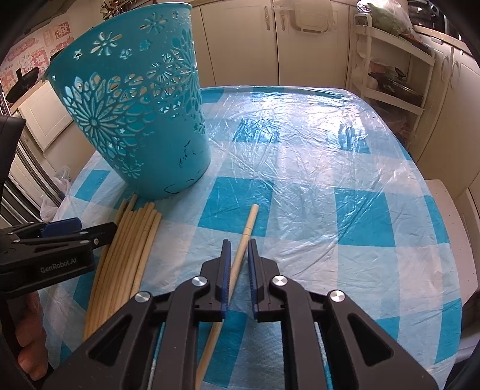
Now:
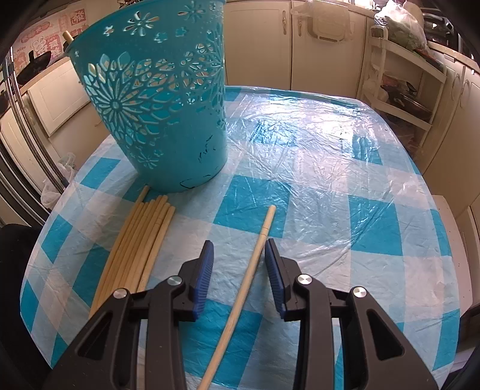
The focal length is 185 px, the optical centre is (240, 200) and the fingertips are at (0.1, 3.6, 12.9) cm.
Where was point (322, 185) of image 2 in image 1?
[305, 180]
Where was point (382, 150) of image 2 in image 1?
[370, 138]
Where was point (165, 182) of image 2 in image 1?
[150, 189]
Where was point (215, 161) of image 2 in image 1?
[196, 165]
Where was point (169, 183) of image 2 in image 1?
[155, 190]
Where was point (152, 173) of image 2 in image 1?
[137, 182]
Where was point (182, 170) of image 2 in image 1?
[165, 176]
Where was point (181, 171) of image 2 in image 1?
[164, 177]
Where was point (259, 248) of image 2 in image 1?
[242, 248]
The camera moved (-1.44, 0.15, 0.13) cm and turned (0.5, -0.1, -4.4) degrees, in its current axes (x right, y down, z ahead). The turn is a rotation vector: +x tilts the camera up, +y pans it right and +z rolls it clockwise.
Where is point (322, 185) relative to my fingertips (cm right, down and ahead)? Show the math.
In image 1: (305, 180)
Lens distortion: too large to triangulate
Estimated depth ≈ 15.9 cm
Right of the camera ≈ 7.6 cm
Down from the camera ≈ -1.4 cm
Offset = (right, down, depth) - fingertips = (7.6, -1.4, 15.9) - (0.1, 3.6, 12.9) = (7.5, -5.0, 3.0) cm
Would the fingertips close on that exact spot? no
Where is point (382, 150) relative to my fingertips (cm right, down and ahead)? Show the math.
In image 1: (370, 138)
Lens distortion: too large to triangulate
Estimated depth ≈ 18.3 cm
Right of the camera ≈ 18.8 cm
Down from the camera ≈ -6.7 cm
Offset = (right, down, depth) - fingertips = (18.8, -6.7, 18.3) - (0.1, 3.6, 12.9) = (18.7, -10.3, 5.4) cm
Would the fingertips close on that exact spot? no
